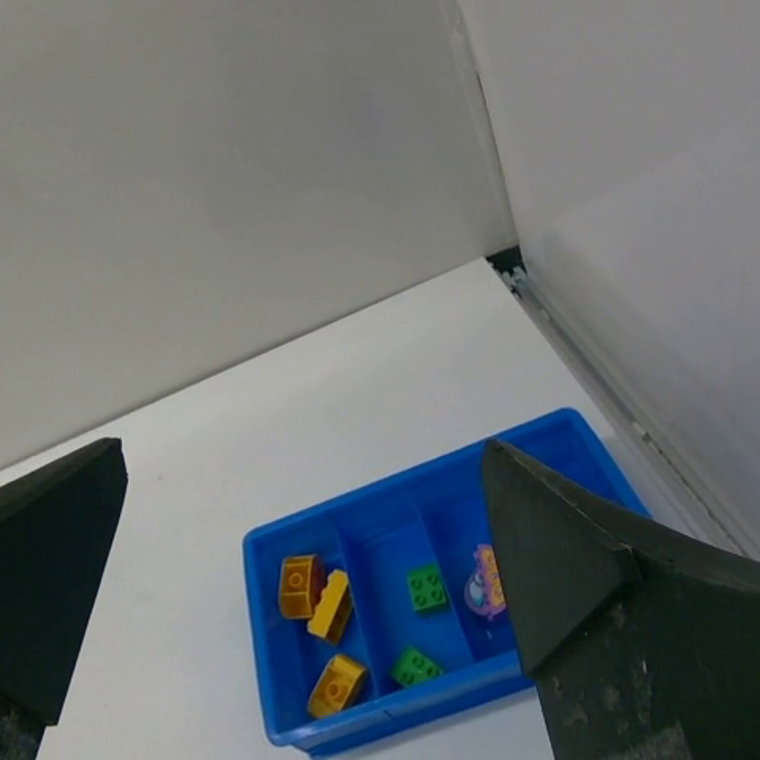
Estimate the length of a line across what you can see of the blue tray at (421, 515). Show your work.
Real span ≈ 20.4 cm
Edges: (343, 496), (419, 723)
Span in the image = √((419 − 343)² + (723 − 496)²) = 239 px
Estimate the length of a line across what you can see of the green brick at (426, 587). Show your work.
Real span ≈ 4.1 cm
Edges: (421, 566), (432, 609)
Span in the image = √((432 − 421)² + (609 − 566)²) = 44 px
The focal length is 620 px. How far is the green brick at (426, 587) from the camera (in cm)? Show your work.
Distance = focal length × real span ÷ span in the image = 620 × 4.1 ÷ 44 = 57.8 cm
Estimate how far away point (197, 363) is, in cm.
90.7
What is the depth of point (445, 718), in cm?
52.7
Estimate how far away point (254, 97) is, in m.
0.667
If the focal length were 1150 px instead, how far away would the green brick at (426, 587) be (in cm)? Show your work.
Distance = focal length × real span ÷ span in the image = 1150 × 4.1 ÷ 44 = 107.2 cm
